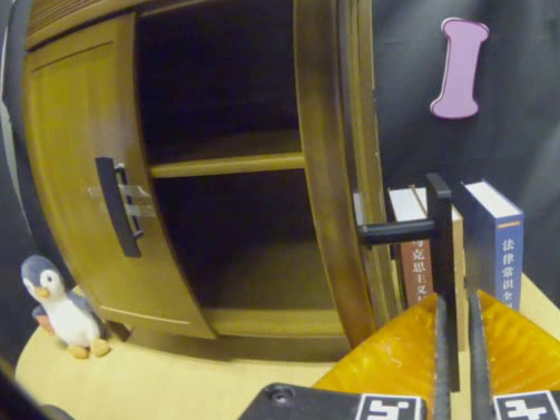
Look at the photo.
The spot at (245, 76) is how far from the camera? Answer: 67.9 cm
Is it more than 46 cm from the camera to the spot at (533, 281)? Answer: yes
How far is the spot at (163, 254) from where the picture was taken? Answer: 52.3 cm
From this vantage point, how far off is the spot at (173, 150)? Answer: 56.7 cm
What's the camera depth reading for the spot at (522, 166)? Answer: 93.0 cm
what's the real distance the spot at (509, 36) to the spot at (409, 101) Answer: 40.0 cm
Tell me the distance from the camera to the spot at (409, 101). Answer: 92.9 cm
Roughly how far is the spot at (245, 76) from the spot at (533, 281) in the actual scene? Answer: 121.5 cm
